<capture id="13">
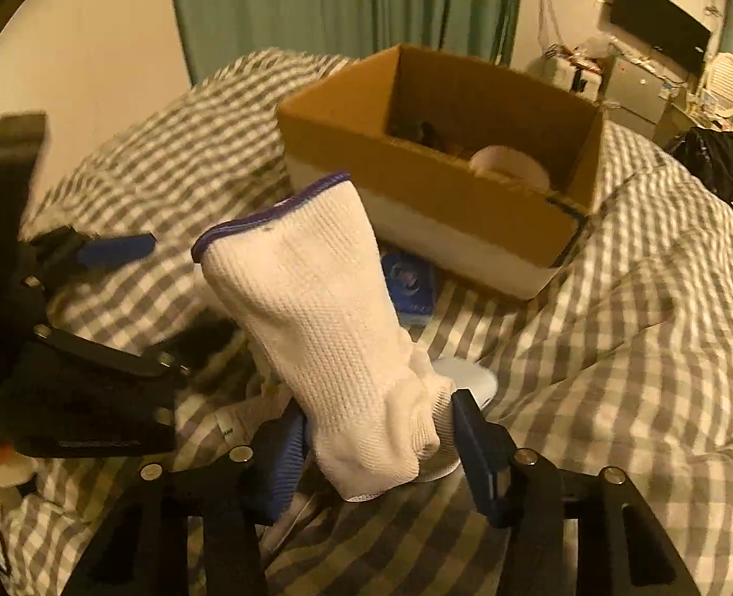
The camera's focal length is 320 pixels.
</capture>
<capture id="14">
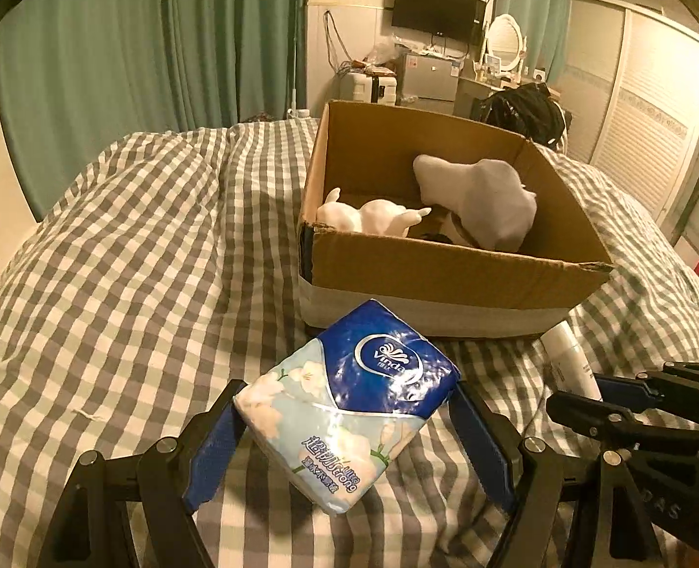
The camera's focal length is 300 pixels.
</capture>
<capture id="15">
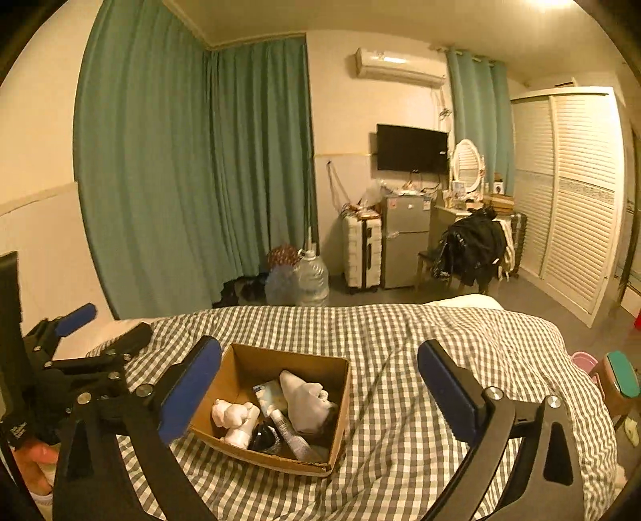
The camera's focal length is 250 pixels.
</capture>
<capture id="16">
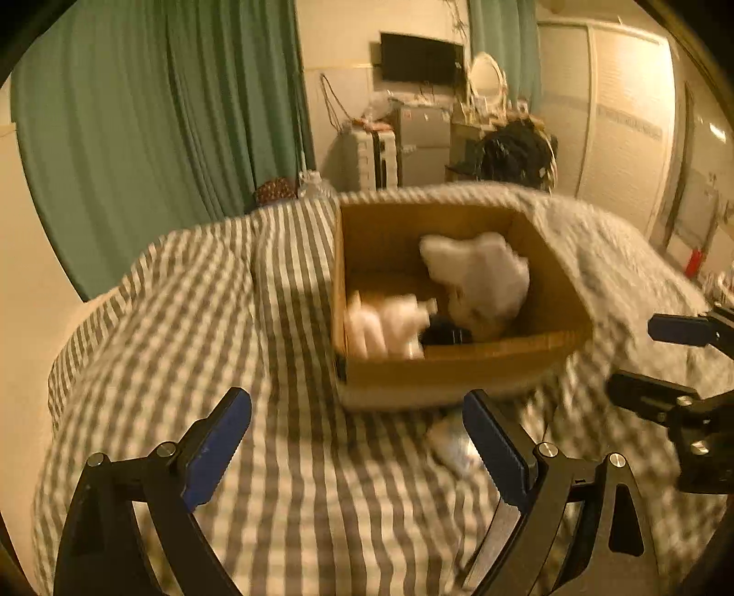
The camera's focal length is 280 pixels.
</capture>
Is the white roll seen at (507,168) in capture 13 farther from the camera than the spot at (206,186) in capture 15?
No.

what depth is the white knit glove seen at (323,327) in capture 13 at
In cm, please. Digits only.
8.8

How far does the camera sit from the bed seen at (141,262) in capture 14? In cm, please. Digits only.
18.5

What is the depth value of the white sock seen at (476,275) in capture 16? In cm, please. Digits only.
26.9

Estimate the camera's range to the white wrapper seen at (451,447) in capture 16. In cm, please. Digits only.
20.4

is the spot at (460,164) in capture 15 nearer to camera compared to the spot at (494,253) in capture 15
No.

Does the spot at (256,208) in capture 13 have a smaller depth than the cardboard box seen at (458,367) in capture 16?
No.

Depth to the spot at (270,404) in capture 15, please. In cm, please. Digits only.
40.0

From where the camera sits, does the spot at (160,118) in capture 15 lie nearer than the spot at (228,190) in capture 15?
Yes.

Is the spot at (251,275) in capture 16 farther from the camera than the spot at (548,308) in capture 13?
Yes.

